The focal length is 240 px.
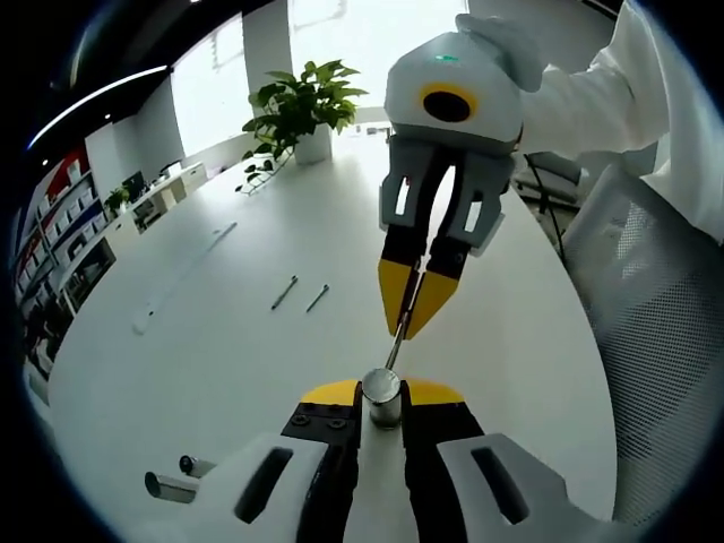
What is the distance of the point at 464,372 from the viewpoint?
0.566 ft

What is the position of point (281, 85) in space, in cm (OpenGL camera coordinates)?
(-29.0, 57.5, -50.7)

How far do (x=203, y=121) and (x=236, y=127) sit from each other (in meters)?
0.741

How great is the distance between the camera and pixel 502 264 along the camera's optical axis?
26.5 centimetres

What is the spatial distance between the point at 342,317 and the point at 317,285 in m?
0.058

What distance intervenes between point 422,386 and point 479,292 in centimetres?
16.5

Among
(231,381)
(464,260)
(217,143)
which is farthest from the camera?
(217,143)

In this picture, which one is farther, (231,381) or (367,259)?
(367,259)

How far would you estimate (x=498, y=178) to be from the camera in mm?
123

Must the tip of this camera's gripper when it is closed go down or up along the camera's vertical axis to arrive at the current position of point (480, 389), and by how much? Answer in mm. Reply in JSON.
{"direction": "down", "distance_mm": 30}

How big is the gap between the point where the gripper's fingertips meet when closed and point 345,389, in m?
0.024

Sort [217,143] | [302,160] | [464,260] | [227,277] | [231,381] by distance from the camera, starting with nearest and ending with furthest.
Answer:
1. [464,260]
2. [231,381]
3. [227,277]
4. [302,160]
5. [217,143]

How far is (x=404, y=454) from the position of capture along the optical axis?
0.130 m

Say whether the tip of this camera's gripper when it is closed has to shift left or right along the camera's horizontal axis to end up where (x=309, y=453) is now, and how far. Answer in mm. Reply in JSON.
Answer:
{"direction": "left", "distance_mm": 22}

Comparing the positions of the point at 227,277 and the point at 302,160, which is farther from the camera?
the point at 302,160

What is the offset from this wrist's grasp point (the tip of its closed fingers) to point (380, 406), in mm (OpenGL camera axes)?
(-2, -10, 3)

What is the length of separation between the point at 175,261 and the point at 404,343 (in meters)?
0.455

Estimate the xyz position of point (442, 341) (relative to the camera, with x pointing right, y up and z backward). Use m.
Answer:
(0.057, -0.057, -0.198)

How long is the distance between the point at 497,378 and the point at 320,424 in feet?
0.504

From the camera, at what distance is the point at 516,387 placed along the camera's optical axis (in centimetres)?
15.4

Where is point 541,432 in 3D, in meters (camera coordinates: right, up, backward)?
(0.125, -0.119, -0.120)

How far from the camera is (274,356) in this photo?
19.8 cm

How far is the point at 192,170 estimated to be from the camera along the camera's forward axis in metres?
2.069

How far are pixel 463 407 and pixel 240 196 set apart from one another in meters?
0.692

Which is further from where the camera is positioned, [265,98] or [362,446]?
[265,98]

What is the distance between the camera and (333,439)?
6.2 cm

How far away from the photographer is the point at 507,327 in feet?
0.652
